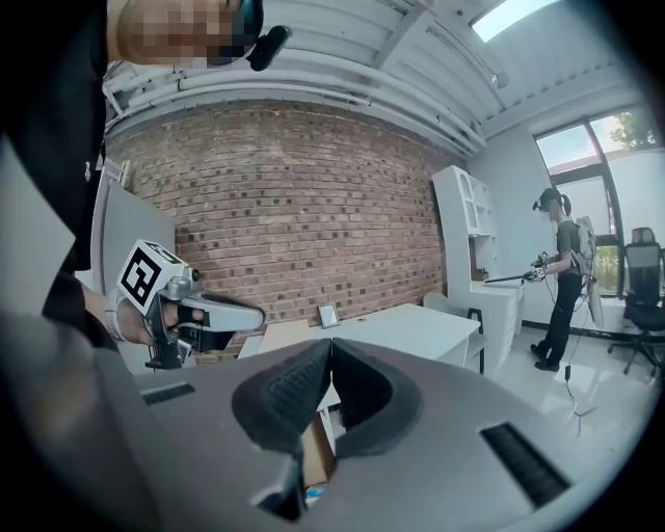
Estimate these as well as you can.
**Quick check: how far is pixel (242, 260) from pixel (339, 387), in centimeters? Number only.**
92.6

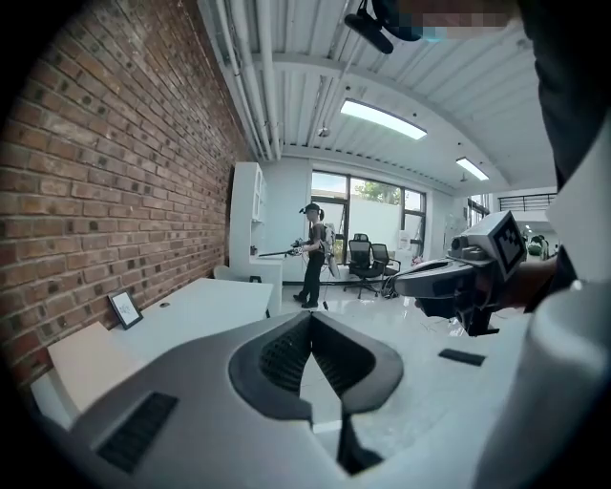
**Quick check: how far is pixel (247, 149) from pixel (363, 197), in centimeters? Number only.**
264.0

